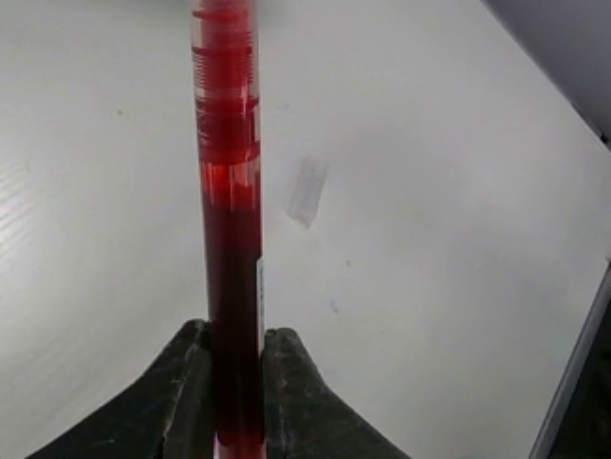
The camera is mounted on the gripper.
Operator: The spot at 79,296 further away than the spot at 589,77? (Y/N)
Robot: N
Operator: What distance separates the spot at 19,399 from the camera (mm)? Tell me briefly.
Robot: Depth: 267mm.
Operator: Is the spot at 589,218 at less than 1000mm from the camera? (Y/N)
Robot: Y
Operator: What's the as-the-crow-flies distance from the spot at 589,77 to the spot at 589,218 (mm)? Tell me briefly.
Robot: Just about 180mm.
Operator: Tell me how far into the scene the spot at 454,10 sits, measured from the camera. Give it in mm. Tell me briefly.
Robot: 601mm from the camera.
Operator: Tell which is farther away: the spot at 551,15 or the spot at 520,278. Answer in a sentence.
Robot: The spot at 551,15 is deeper.
